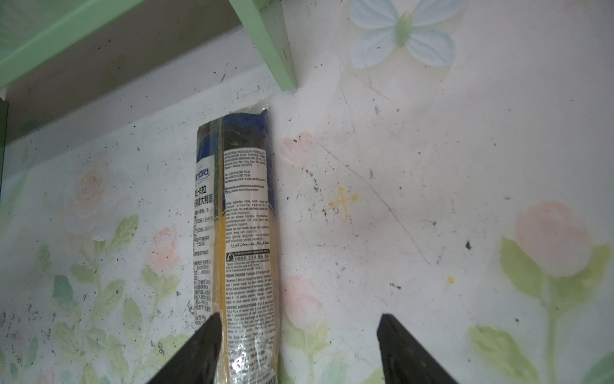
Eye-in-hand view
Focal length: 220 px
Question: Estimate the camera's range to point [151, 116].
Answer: 26.2 centimetres or so.

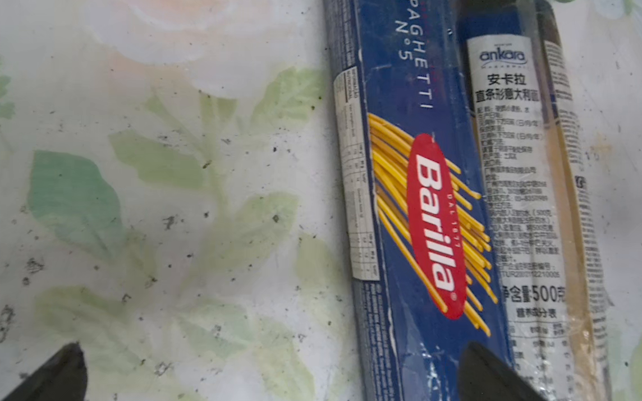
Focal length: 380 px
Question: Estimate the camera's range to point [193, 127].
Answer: 17.1 centimetres or so.

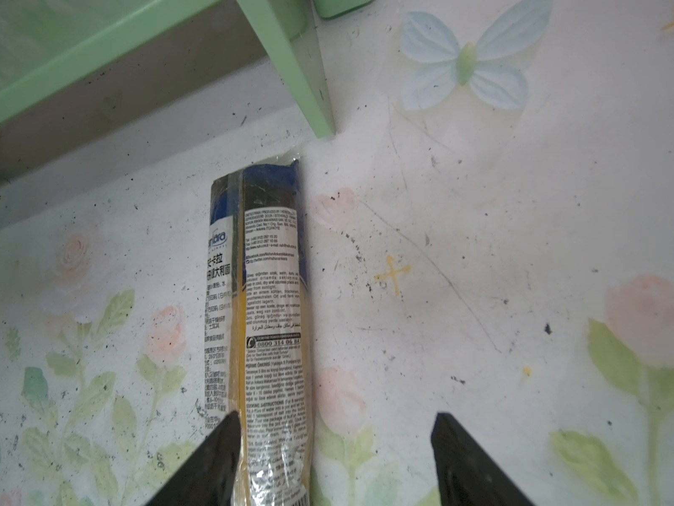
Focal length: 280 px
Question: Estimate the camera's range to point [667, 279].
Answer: 15.2 centimetres or so.

